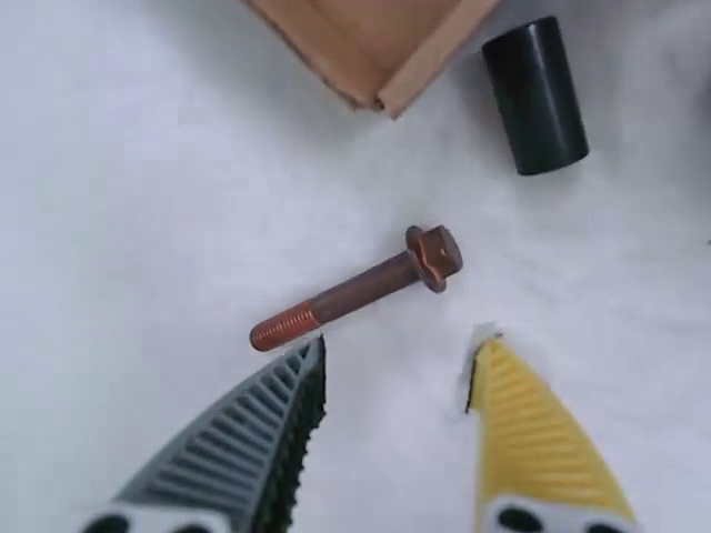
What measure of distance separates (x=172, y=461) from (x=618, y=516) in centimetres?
7.4

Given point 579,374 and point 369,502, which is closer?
point 579,374

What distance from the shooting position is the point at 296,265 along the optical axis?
6.74 inches

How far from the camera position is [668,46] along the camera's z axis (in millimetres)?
131

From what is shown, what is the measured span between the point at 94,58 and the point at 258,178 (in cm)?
6.7

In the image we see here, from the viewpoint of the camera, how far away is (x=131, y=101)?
0.548 ft

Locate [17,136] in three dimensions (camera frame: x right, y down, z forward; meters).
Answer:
(-0.122, -0.047, 0.180)

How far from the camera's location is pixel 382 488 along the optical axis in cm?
19.1

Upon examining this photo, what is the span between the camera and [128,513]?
75 mm

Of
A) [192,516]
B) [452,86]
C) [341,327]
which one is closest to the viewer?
[192,516]

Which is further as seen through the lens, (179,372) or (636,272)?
(179,372)

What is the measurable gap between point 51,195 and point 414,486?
17.1 centimetres

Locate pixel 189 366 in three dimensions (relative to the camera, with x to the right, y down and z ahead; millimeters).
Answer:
(-64, 38, 193)

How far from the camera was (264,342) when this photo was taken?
0.174 meters

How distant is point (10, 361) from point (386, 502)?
16.6 cm

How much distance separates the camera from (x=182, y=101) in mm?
163

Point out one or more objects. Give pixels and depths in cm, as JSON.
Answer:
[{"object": "copper bolt", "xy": [356, 288], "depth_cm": 15.9}]

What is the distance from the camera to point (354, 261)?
16.6 cm
